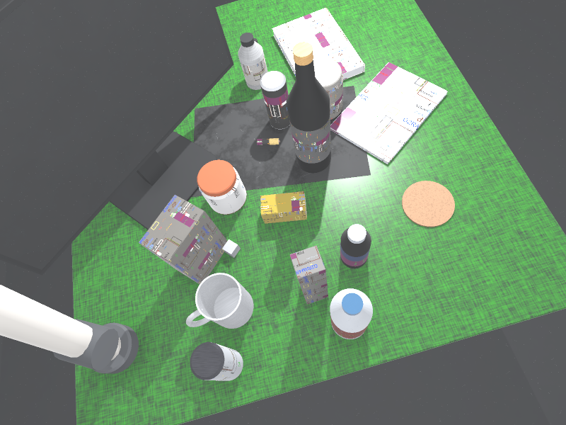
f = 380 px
depth from camera for the book at (321, 40)
In millimeters, please.
Answer: 948 millimetres.
Estimate the camera's range to the battery at (268, 142). In millimeters, please.
Answer: 856 millimetres.
Next, the distance between the box at (185, 239) and the battery at (268, 142). In millimeters, please.
Answer: 336 millimetres.
Where along the depth axis is the spot at (168, 122), counting from the camera, in millimeters?
Answer: 777 millimetres.
Is the spot at (221, 195) nearer the camera than the box at (185, 239) is?
Answer: No.
